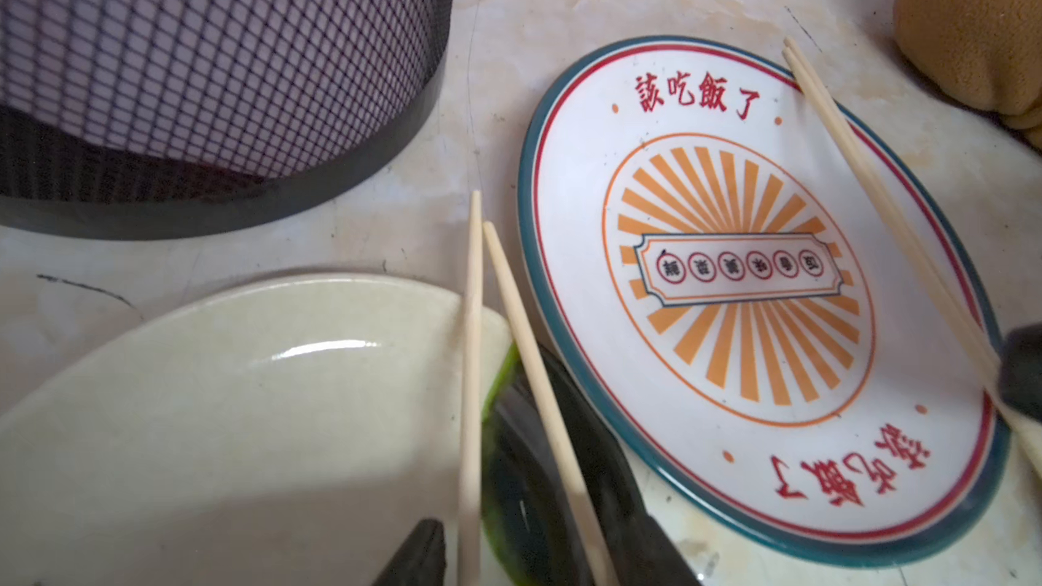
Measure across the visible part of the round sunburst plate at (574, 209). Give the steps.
Real size ≈ 19.5 cm
Opposite edges: (635, 39), (889, 565)
Size in the image = √((889 - 635)² + (565 - 39)²) = 584 px
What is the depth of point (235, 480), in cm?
10.0
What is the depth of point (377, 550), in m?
0.103
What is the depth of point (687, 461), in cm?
11.6
